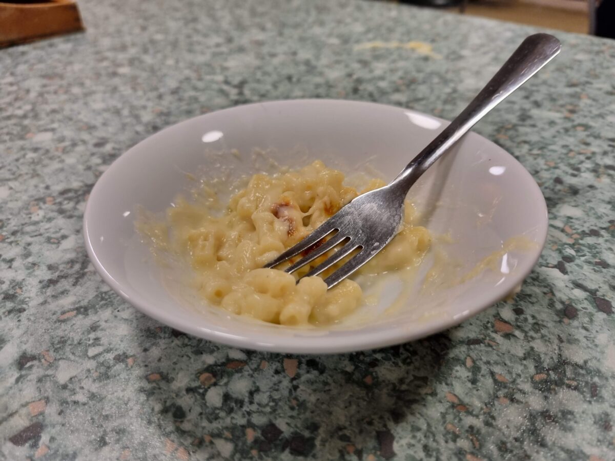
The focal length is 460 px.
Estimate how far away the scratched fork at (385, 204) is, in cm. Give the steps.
Endpoints: (291, 273), (559, 39)
Real size ≈ 16.2 cm
Size in the image = √((559 − 291)² + (273 − 39)²) = 356 px
Distance = focal length × real size / size in the image = 460 × 16.2 / 356 = 20.9 cm
